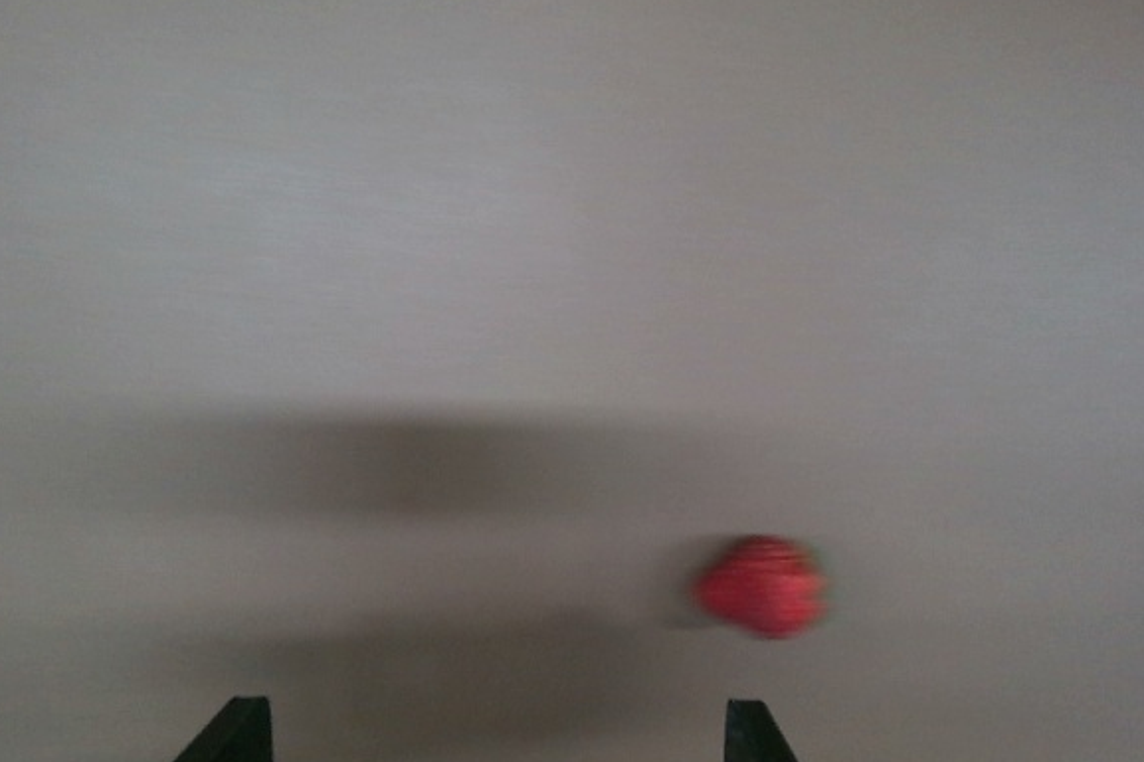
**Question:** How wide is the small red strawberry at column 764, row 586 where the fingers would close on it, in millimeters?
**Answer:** 32 mm

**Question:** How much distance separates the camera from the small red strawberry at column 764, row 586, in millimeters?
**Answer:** 236 mm

